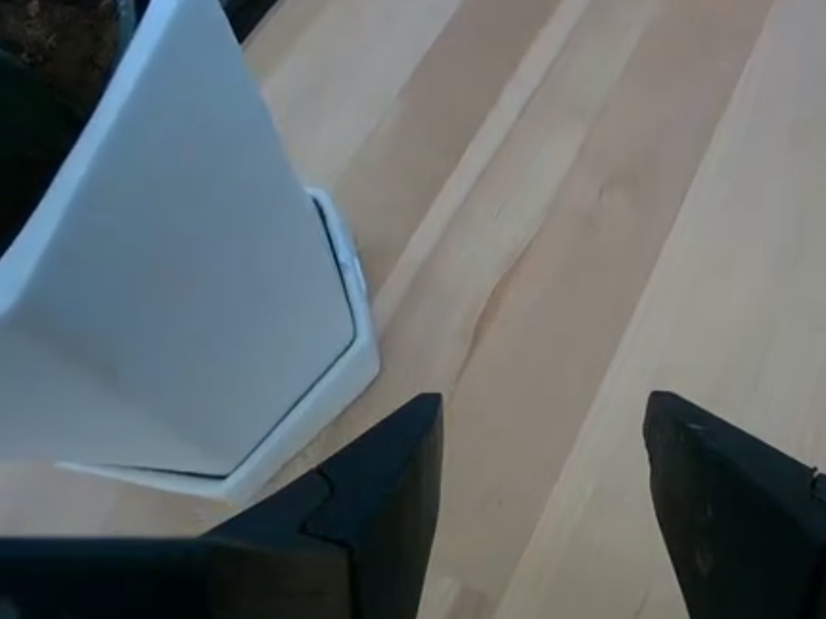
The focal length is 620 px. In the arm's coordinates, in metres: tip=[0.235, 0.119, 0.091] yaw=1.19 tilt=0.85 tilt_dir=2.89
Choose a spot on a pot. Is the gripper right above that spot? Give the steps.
Pot: at (142, 311)
Going straight down, the gripper lands at: (571, 523)
Offset right in the picture ≈ -0.079 m
Offset up in the picture ≈ 0.024 m
Picture right, in the arm's axes = (cos(yaw), sin(yaw)) = (cos(1.19), sin(1.19)) = (0.372, 0.928)
Picture up, in the arm's axes = (-sin(yaw), cos(yaw)) = (-0.928, 0.372)
Move = offset right × picture right + offset up × picture up = -0.079 × (0.372, 0.928) + 0.024 × (-0.928, 0.372) = (-0.052, -0.064) m
New position = tip + move = (0.235, 0.119) + (-0.052, -0.064) = (0.183, 0.055) m
Length of the move = √((-0.052)² + (-0.064)²) = 0.082 m
Lined up (within 0.02 m)? 0.082 ≥ 0.02, so no
